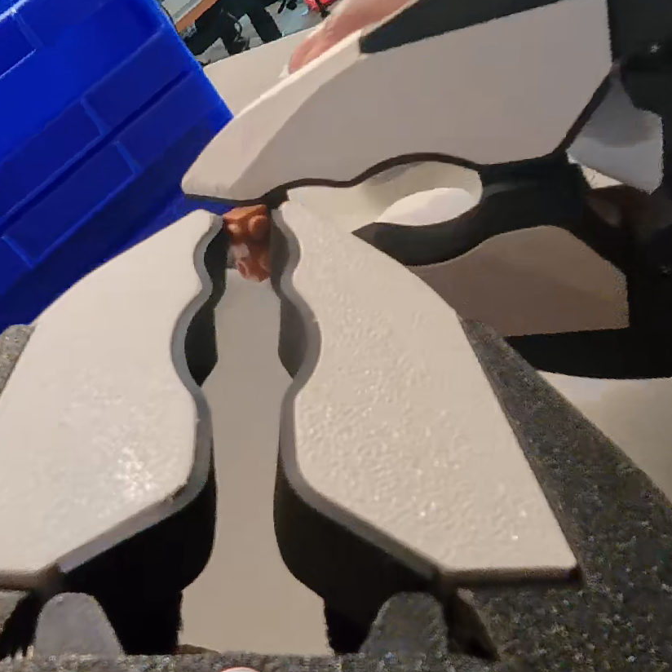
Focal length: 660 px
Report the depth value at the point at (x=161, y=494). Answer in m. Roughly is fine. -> I'd estimate 0.07 m.
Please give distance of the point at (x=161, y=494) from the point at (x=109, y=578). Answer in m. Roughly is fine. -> 0.01 m or so.
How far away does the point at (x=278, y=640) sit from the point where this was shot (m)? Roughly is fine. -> The point at (x=278, y=640) sits about 0.20 m away.
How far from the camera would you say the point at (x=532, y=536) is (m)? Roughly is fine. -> Around 0.07 m.
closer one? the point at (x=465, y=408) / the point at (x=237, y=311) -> The point at (x=465, y=408).
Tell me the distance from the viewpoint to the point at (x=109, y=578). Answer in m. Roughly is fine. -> Somewhere near 0.07 m.
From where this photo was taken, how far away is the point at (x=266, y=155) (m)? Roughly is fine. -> Somewhere near 0.13 m.
